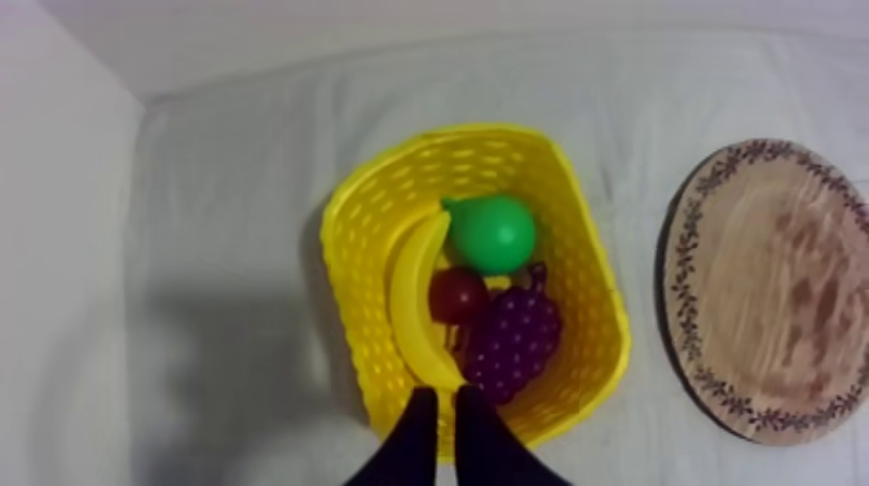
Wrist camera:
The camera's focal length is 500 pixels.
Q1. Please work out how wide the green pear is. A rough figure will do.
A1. 72 millimetres.

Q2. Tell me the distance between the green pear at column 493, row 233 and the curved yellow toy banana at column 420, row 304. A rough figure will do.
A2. 84 millimetres.

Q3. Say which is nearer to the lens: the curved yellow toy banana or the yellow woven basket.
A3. The yellow woven basket.

